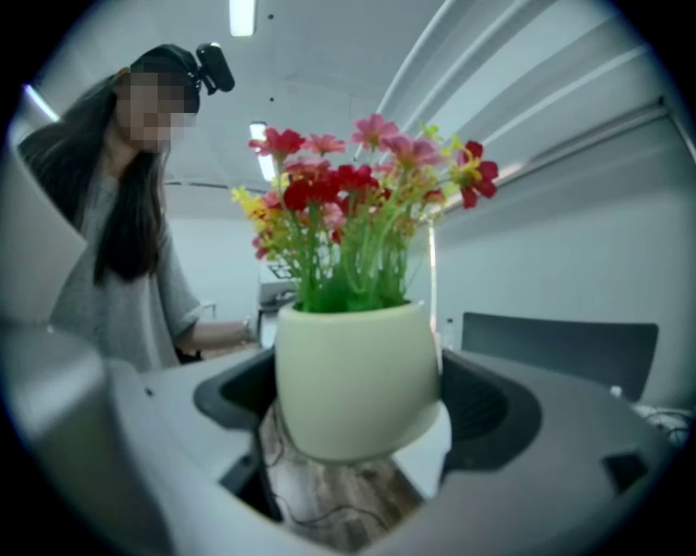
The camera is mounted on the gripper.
Distance between the point at (x=469, y=288) and the point at (x=222, y=213) please
Report lengths in centimeters.
Approx. 440.8 cm
Distance between the point at (x=378, y=396) and the point at (x=215, y=190) please
Report lengths in centimeters.
Approx. 471.5 cm
Distance between the point at (x=446, y=229) and the point at (x=226, y=225) please
Report lengths in centimeters.
Approx. 398.2 cm
What's the distance to the point at (x=226, y=225) from the camera position? Report lengths in centimeters.
Approx. 301.9 cm
Give the depth of the point at (x=446, y=229) relative to the camera. Report lengths in centimeters.
Approx. 110.0 cm
